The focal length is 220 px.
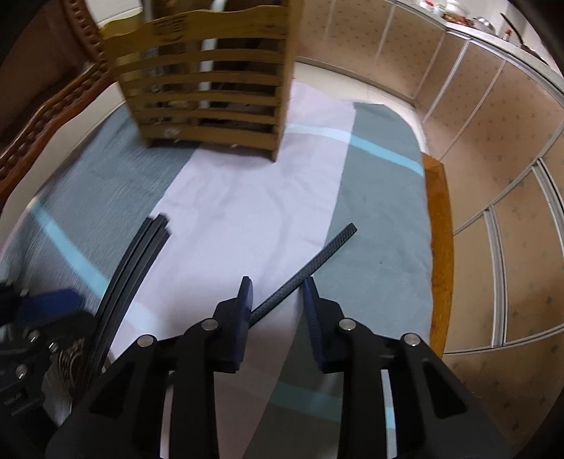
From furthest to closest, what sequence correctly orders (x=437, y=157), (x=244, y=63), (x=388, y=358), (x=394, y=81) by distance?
(x=394, y=81), (x=437, y=157), (x=244, y=63), (x=388, y=358)

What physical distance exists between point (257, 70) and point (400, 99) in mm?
1646

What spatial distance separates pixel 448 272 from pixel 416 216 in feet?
0.194

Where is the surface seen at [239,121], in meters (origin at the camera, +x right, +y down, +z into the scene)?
(-0.031, -0.085, 0.154)

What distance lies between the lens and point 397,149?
18.3 centimetres

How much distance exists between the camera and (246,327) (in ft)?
0.304

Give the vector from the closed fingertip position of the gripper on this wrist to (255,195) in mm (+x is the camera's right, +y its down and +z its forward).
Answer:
(-19, -61, 26)

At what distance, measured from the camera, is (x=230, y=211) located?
148 millimetres

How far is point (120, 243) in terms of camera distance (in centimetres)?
12.9

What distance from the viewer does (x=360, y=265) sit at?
13.2 cm

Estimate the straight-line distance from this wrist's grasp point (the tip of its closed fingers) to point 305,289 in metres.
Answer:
0.019

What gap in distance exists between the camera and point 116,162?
166 mm

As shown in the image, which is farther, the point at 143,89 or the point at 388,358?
the point at 143,89

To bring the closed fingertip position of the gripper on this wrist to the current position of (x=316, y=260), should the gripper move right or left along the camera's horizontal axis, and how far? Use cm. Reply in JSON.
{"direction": "right", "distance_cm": 2.1}

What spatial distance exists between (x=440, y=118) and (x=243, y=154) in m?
1.165

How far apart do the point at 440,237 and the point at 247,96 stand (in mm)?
195

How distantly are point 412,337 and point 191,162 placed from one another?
0.632ft

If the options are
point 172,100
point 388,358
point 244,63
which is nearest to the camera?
point 388,358

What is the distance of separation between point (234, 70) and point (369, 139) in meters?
0.140

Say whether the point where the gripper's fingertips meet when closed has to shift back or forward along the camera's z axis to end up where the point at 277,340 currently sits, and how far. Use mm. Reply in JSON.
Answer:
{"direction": "back", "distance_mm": 20}

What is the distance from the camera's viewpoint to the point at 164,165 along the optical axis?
0.549ft

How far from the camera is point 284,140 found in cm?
18.6

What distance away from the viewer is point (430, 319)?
0.368 ft

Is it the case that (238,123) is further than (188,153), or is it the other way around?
(188,153)

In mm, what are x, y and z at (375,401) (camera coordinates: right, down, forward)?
(26, 48, 41)

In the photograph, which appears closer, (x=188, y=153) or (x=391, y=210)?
(x=391, y=210)

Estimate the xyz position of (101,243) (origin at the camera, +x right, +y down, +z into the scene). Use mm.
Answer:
(-140, 11, 127)
